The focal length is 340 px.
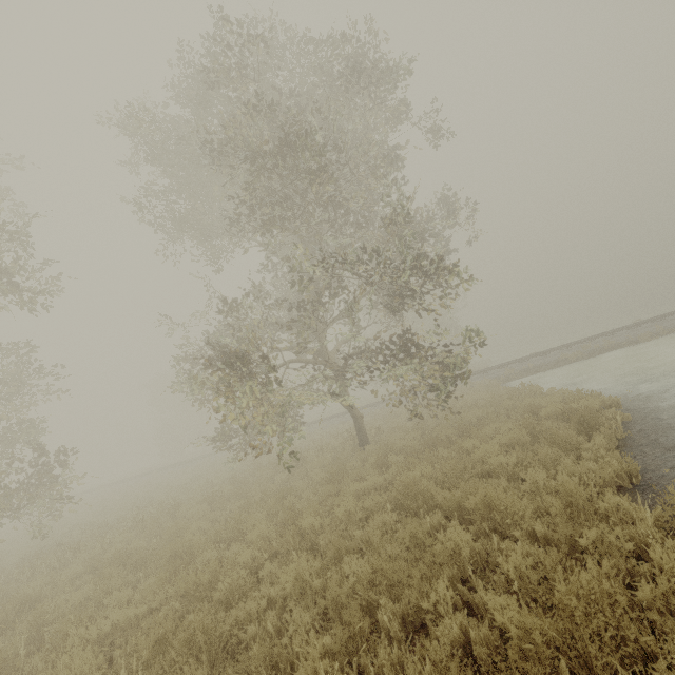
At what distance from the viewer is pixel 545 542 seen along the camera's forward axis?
4344mm

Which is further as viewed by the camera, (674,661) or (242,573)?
(242,573)

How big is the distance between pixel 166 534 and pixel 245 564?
434 cm

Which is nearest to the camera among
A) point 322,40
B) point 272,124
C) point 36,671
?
point 36,671

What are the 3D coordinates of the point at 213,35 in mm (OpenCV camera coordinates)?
(-3942, -9611, 10734)

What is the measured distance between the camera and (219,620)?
4.36 m

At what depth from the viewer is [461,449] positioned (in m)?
8.58

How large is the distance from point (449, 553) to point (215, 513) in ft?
26.8

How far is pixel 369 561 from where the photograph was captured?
4.77 m

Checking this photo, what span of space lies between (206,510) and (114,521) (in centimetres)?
793

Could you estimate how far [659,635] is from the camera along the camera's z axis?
9.05 ft

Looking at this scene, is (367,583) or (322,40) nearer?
(367,583)

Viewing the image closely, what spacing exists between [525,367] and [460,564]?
20997mm

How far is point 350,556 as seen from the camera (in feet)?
17.7

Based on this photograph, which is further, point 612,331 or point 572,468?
point 612,331

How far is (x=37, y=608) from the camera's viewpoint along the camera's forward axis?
20.1 feet

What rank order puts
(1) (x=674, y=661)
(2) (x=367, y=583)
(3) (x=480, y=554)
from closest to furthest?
(1) (x=674, y=661) → (2) (x=367, y=583) → (3) (x=480, y=554)

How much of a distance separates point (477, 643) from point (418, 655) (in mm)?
594

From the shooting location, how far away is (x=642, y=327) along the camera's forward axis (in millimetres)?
21641

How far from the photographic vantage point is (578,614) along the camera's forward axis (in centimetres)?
261

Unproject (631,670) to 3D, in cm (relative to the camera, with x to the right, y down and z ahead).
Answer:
(212, 241, 244)

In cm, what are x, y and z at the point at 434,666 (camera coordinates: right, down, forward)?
(85, 291, 299)

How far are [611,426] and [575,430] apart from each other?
0.76 m
